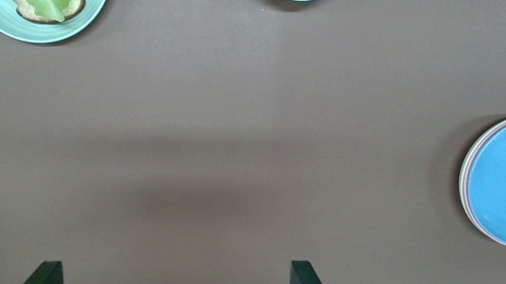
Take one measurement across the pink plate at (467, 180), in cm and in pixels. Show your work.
Physical size: about 15.6 cm
Edge pixels: (487, 130), (487, 235)
Size in the image = 235 - 130 = 105 px
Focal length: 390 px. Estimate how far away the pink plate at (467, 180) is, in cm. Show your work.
Distance = focal length * physical size / size in the image = 390 * 15.6 / 105 = 57.9 cm
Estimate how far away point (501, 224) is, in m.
0.57
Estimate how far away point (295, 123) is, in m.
0.56
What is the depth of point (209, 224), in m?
0.58
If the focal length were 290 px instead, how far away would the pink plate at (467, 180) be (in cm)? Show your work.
Distance = focal length * physical size / size in the image = 290 * 15.6 / 105 = 43.1 cm
